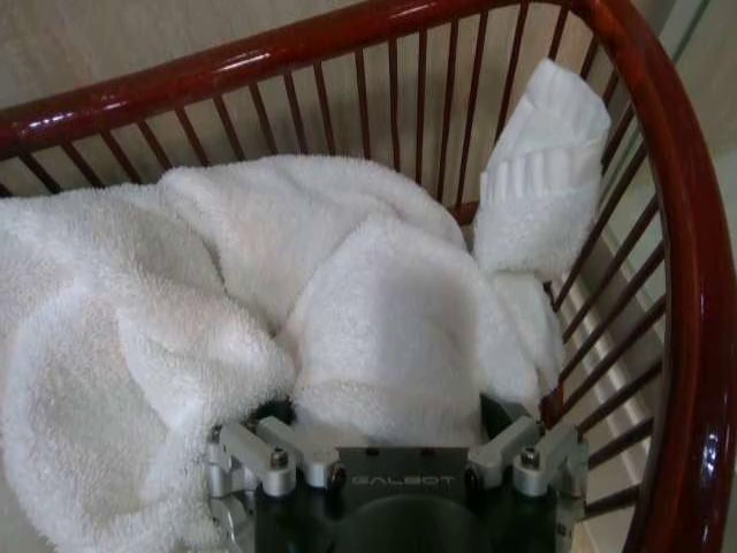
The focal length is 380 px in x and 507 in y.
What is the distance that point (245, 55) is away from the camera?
0.572 feet

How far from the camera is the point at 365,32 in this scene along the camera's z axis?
186 millimetres

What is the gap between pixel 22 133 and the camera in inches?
7.18

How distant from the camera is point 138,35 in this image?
0.630 feet

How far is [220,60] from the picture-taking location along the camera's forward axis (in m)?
0.18

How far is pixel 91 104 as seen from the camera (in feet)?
0.58

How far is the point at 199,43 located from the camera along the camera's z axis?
0.661ft
